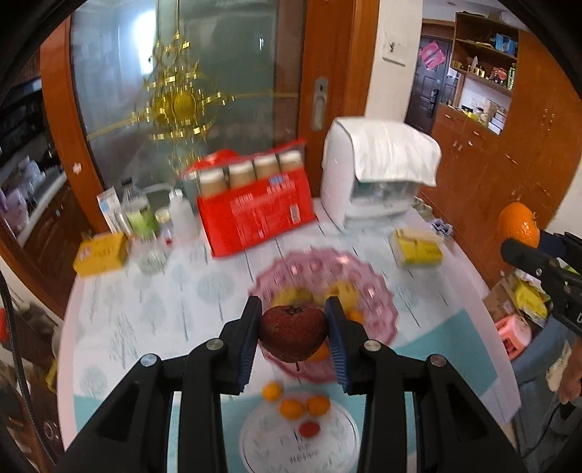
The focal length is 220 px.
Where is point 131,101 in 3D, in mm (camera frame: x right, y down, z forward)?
(-394, -362, 362)

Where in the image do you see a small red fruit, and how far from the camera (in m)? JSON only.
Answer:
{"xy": [309, 428], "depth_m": 0.270}

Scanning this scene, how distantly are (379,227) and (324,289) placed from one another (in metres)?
0.30

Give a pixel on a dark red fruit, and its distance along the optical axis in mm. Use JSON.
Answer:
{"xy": [293, 337], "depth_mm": 99}

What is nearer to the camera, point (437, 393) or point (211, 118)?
point (437, 393)

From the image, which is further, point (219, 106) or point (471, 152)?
point (471, 152)

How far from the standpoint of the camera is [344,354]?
0.08m

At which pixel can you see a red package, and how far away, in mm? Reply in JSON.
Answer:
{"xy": [255, 215], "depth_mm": 500}

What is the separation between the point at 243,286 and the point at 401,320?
361mm

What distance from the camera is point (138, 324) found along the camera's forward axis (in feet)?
1.28

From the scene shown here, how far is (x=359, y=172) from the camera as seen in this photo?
1.384 feet

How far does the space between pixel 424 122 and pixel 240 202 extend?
2888mm

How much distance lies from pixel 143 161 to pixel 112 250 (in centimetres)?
25.8

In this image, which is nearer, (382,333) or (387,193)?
(382,333)

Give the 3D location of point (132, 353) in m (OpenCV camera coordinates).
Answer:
(-0.328, 0.224, 0.344)

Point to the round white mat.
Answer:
(338,444)

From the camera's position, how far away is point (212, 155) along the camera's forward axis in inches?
18.10

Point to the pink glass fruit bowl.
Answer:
[375, 287]

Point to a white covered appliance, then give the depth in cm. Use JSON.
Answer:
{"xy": [378, 171], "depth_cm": 43.6}

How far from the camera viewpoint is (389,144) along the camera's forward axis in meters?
0.43

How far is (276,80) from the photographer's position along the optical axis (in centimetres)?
45.7

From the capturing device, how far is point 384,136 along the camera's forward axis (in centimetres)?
42.5

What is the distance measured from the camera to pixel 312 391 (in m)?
0.34
